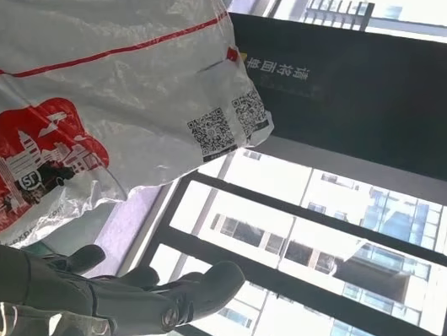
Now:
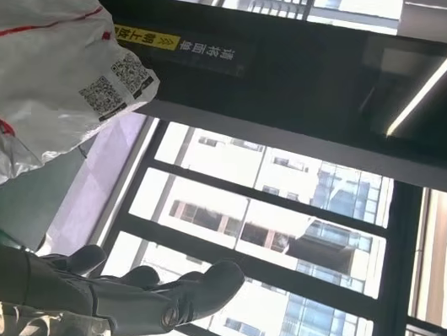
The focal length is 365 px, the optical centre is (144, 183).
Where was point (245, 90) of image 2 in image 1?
[321, 114]
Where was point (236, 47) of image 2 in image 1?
[312, 66]
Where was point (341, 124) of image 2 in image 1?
[439, 156]
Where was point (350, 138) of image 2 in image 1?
out of view
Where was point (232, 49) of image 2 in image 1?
[306, 68]
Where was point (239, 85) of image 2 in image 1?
[315, 108]
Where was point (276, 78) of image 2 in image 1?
[359, 101]
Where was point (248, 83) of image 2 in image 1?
[326, 106]
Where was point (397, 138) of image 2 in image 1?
out of view
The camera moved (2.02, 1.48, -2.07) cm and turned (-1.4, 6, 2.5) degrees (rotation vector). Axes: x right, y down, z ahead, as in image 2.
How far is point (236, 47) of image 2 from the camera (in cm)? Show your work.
Match in image 1: (312, 66)
Lens distortion: small
With the camera's turn undone = (312, 66) rotated by (1.4, -6, -2.5) degrees = (264, 55)
Disparity in x = 264 − 236 = 28 px
Pixels from centre = 264 − 144 = 120 px
Depth = (focal length × move right − pixels from centre × move ahead) / disparity = (365 × 2.02 − 120 × (-2.07)) / 28 = (737.3 − (-248.4)) / 28 = 985.7 / 28 = 35.2 cm
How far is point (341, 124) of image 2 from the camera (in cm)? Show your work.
Match in image 1: (439, 156)
Lens distortion: small
With the camera's turn undone = (439, 156) rotated by (1.4, -6, -2.5) degrees = (380, 138)
Disparity in x = 380 − 341 = 39 px
Pixels from centre = 380 − 144 = 236 px
Depth = (focal length × move right − pixels from centre × move ahead) / disparity = (365 × 2.02 − 236 × (-2.07)) / 39 = (737.3 − (-488.52)) / 39 = 1225.82 / 39 = 31.4 cm
